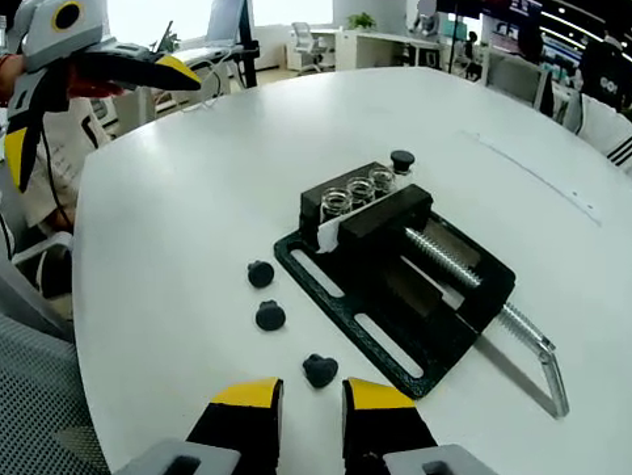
[request] Point (186, 38) vs point (430, 160): how much deeper into the scene is the first in cm? Answer in JSON.
[reply] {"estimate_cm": 265.2}
[request] Guess how far point (508, 399) is from the lens. Use cm. Answer in JSON.
[reply] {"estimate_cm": 12.4}
[request] Work out how far point (333, 160) is from the camera's viewpoint. Use cm. Answer in JSON.
[reply] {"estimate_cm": 31.9}
[request] Which is further into the scene, point (311, 281) or point (505, 138)? Answer in JSON.
[reply] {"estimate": "point (505, 138)"}
[request] Next, the distance between point (508, 399) and point (505, 138). Use cm. Answer in JSON.
[reply] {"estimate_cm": 47.0}
[request] Please give distance of point (357, 221) from point (430, 160). Use cm. Answer in JSON.
[reply] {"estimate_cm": 21.5}
[request] What's the camera depth reading for point (357, 221) in cm? Answer in JSON.
[reply] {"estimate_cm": 17.2}
